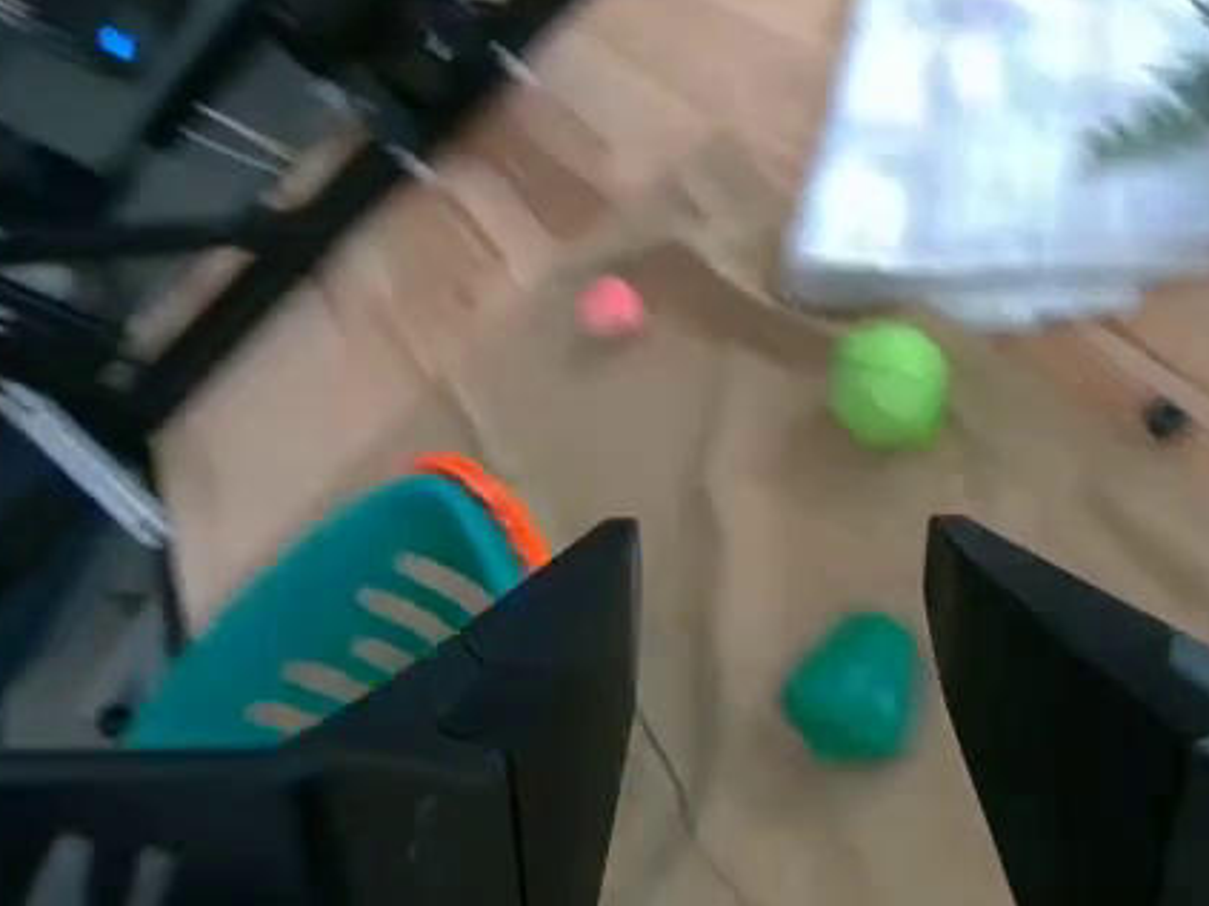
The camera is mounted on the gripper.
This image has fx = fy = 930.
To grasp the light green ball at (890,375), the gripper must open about 5 cm.
